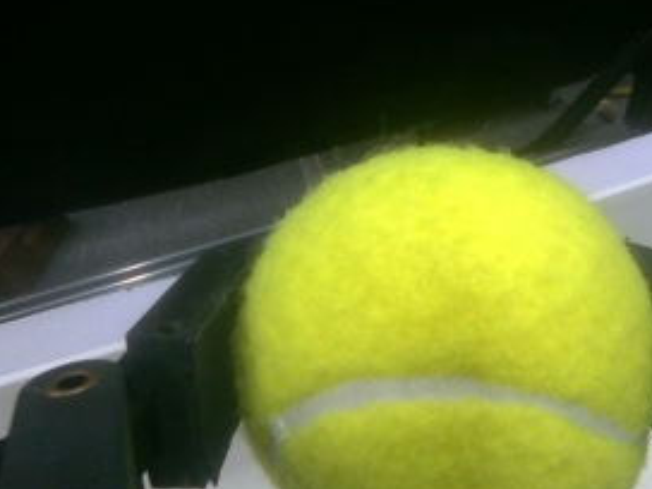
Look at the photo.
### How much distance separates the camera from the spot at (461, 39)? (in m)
1.051

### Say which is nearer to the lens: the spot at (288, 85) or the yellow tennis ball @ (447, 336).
yellow tennis ball @ (447, 336)

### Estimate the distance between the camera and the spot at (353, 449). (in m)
0.067

